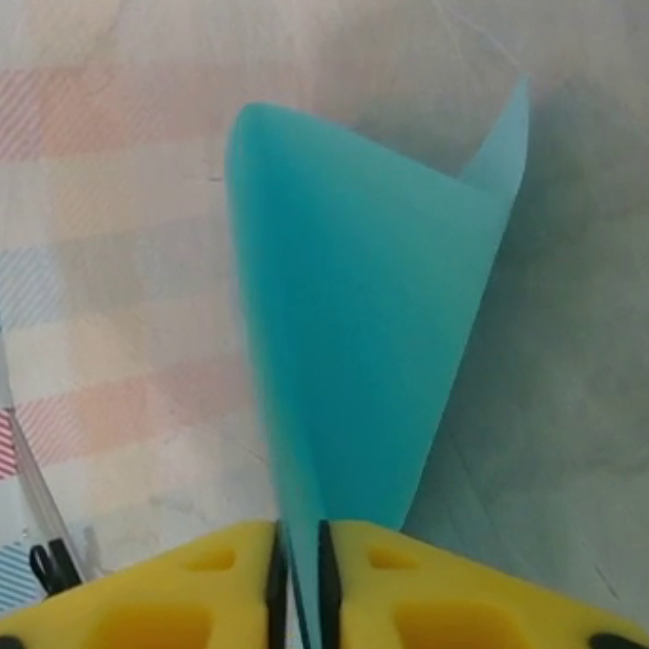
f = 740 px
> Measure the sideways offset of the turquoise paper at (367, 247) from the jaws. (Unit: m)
Looks like 0.010 meters to the right.
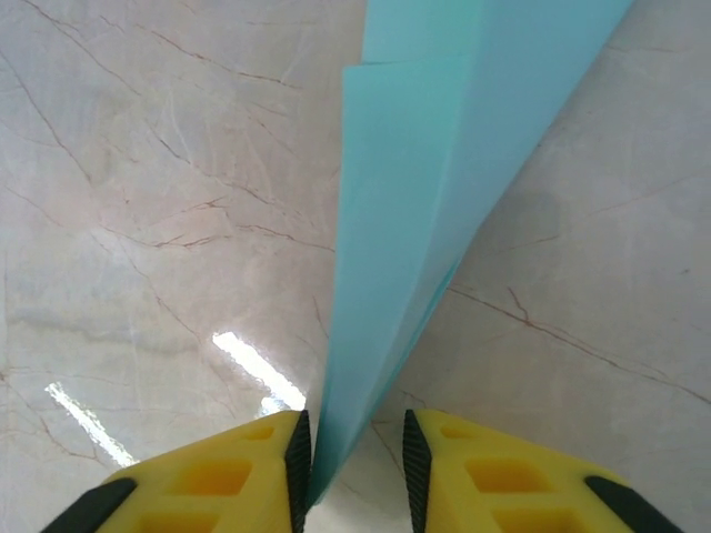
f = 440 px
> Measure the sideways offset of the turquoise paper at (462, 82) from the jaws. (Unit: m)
Looks like 0.020 meters to the right.
